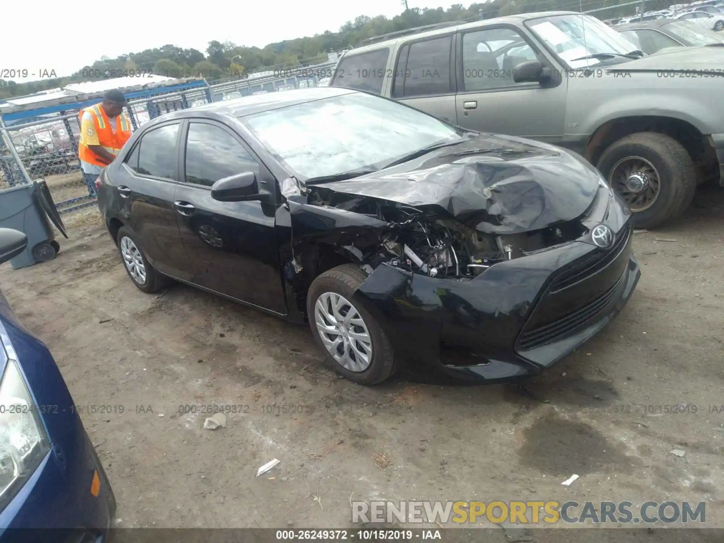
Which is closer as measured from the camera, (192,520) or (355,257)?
(192,520)

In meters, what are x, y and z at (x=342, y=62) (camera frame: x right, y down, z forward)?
(-0.23, -2.55, 6.86)

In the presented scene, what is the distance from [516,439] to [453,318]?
0.67m

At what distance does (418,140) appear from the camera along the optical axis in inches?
160

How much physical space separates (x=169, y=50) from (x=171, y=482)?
27.0 metres

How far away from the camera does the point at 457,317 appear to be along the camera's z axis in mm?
2781

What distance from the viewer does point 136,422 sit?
3.51 m

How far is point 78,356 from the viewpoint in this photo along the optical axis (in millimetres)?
4496

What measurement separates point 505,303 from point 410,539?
1.14 m

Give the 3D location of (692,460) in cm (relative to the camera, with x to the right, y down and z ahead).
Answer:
(146, 84, 249)

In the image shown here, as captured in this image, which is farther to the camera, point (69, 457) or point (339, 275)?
point (339, 275)

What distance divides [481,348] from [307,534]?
1192 mm

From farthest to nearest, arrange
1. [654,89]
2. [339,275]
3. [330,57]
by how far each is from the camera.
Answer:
[330,57], [654,89], [339,275]

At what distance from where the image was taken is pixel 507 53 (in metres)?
5.43

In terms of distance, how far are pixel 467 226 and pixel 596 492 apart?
135 cm

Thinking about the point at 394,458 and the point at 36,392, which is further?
the point at 394,458

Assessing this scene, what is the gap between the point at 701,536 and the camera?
2139 millimetres

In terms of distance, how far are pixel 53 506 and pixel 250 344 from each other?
2.28 m

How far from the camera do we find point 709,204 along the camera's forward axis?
17.5ft

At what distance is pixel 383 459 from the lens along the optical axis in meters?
2.81

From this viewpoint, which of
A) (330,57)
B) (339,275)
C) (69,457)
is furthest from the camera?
(330,57)

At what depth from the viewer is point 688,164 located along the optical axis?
460 cm

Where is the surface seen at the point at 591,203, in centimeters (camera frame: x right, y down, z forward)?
(128, -38, 315)
